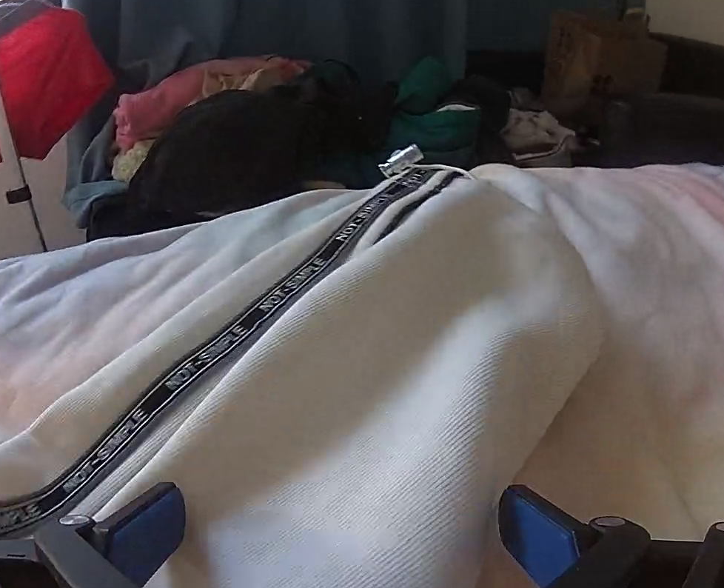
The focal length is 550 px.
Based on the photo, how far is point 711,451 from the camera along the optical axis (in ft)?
0.516

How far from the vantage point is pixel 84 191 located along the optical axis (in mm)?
960

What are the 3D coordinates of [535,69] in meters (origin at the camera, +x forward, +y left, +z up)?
(1.380, -0.474, 0.623)

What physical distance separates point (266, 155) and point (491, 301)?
62.8cm

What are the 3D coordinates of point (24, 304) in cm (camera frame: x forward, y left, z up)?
(24.0, 16.8, -0.1)

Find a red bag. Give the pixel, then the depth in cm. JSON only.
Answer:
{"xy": [12, 86], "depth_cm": 78.9}

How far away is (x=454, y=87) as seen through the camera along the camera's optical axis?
947 millimetres

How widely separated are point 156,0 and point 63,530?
4.049 ft

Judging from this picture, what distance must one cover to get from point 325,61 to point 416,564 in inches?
46.17

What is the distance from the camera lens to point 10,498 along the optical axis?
141mm

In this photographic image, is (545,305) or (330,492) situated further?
(545,305)

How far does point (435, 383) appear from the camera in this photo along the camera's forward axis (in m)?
0.145

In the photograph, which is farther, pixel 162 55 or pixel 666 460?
pixel 162 55

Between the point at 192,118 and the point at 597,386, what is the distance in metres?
0.717

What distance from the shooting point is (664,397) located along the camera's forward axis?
0.181m

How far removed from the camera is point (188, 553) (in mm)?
123

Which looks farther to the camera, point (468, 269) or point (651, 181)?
point (651, 181)

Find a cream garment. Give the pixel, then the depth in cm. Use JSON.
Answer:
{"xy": [375, 404], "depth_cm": 14.3}

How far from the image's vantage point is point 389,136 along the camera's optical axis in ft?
2.831
